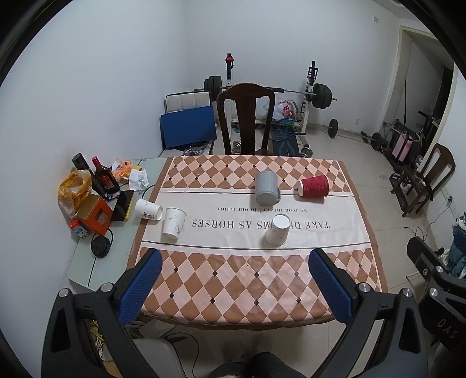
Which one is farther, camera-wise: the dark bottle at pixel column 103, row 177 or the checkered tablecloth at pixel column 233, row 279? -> Farther: the dark bottle
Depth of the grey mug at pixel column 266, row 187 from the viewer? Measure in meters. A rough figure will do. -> About 0.54 m from the camera.
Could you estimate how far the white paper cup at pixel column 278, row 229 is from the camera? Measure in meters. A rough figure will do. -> Roughly 0.44 m from the viewpoint.
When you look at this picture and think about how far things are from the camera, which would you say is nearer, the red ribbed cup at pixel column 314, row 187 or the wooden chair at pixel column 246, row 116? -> The red ribbed cup is closer to the camera.
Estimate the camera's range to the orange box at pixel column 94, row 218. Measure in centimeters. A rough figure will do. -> Looks like 46 cm.
